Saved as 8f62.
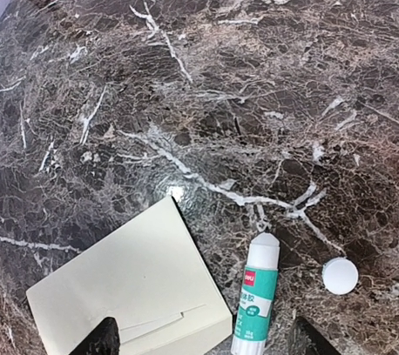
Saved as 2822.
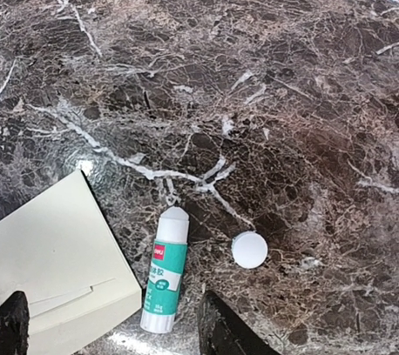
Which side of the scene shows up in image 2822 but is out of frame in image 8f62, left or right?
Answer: right
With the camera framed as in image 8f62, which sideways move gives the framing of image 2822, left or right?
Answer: right
